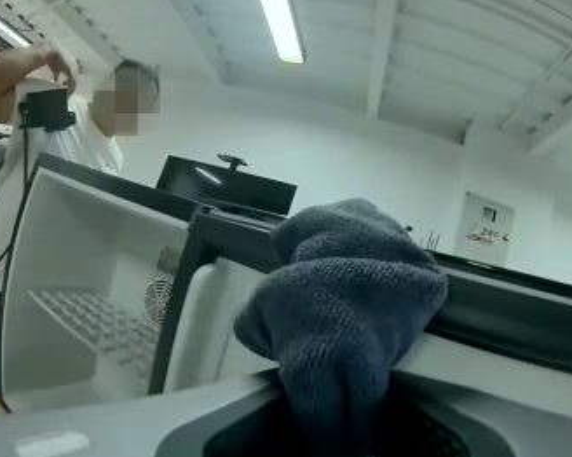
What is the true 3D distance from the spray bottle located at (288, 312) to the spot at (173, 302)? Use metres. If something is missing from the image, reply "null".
null

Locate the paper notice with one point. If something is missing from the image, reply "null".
(485, 220)

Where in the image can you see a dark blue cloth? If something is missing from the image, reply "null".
(342, 297)

